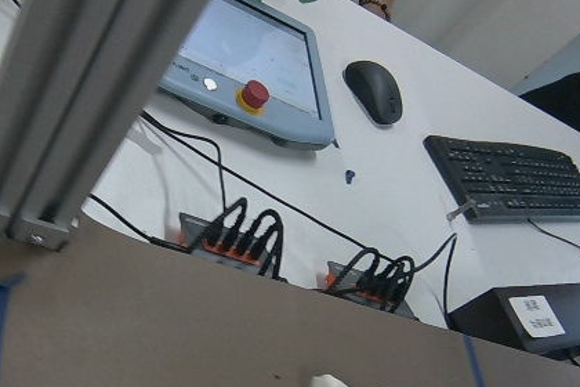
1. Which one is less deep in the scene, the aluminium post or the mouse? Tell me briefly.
I'd say the aluminium post.
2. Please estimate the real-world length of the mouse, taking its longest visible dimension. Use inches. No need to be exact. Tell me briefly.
Around 4 inches, longest side.
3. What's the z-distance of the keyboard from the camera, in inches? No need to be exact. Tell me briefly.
It's roughly 40 inches from the lens.
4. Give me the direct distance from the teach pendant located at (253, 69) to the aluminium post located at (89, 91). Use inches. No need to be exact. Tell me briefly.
About 19 inches, straight-line.
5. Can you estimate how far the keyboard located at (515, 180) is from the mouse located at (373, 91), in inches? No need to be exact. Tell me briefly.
The distance is about 12 inches.
